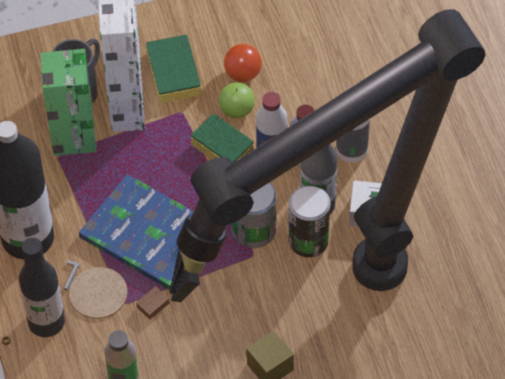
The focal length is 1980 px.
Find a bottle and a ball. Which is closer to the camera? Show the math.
Bottle: pixel (40, 291), depth ≈ 306.1 cm
Ball: pixel (242, 62), depth ≈ 340.0 cm
Depths: 306.1 < 340.0
Closer: bottle
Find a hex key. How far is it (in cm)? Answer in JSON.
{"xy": [72, 274], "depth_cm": 323.3}
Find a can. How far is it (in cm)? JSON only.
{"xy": [258, 219], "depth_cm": 318.9}
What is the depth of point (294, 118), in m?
3.282
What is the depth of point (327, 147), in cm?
315.7
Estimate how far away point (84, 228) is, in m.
3.269
